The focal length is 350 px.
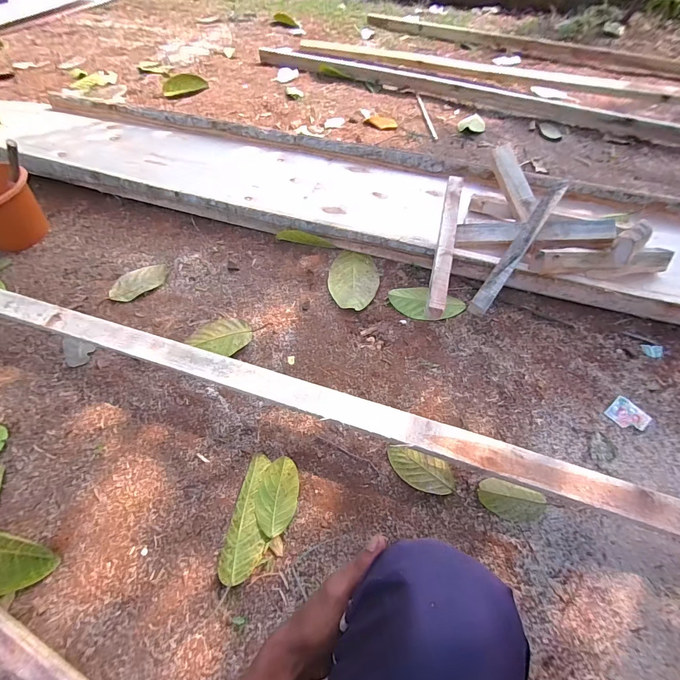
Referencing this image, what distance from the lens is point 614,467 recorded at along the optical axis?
2.281 ft

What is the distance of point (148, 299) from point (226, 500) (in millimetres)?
580

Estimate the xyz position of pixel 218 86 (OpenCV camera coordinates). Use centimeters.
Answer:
(-59.2, -123.8, 170.6)

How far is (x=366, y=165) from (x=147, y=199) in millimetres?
750

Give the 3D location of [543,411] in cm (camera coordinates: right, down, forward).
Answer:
(44.4, 15.6, 76.1)

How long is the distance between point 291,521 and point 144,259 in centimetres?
84.2

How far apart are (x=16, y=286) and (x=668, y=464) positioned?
164.0 centimetres

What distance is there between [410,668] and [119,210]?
1352 mm

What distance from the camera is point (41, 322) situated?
30.64 inches

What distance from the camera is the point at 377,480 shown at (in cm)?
68.1

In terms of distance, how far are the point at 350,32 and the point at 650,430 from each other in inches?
106.03

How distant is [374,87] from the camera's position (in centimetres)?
169.0

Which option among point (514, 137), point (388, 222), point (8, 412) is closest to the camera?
point (8, 412)

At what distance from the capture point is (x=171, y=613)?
1.879 ft

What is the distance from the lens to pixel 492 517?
2.100ft

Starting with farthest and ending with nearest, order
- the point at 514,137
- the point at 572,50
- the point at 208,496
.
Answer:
the point at 572,50 → the point at 514,137 → the point at 208,496

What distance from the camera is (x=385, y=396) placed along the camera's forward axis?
0.78m

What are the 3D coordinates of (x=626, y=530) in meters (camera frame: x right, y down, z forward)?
(0.519, 0.344, 0.632)

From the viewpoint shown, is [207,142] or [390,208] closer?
[390,208]

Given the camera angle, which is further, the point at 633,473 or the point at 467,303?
the point at 467,303

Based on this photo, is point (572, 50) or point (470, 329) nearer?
point (470, 329)

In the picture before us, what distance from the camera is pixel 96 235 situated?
42.92 inches

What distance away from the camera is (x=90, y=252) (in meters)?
1.05
